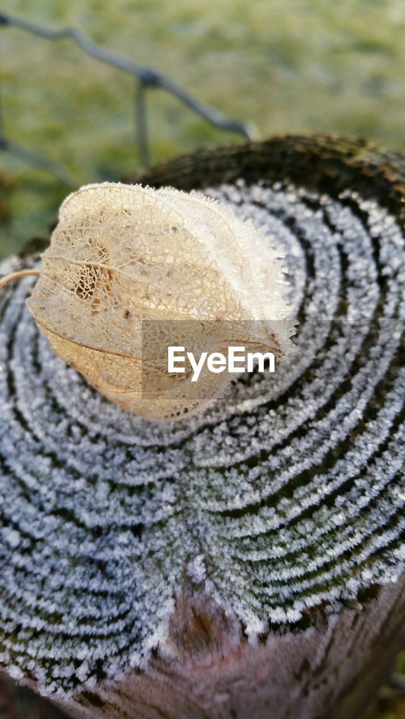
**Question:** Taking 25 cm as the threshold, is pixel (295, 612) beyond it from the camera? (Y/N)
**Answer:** N

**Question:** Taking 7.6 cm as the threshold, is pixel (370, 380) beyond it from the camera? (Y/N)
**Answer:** Y

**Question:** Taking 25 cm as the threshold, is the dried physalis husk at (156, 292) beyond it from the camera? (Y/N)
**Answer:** N

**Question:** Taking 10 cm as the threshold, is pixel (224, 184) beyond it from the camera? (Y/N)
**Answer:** Y

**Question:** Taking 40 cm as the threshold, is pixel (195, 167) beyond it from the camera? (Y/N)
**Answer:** N

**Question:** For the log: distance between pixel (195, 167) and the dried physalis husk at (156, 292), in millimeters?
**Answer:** 67 mm

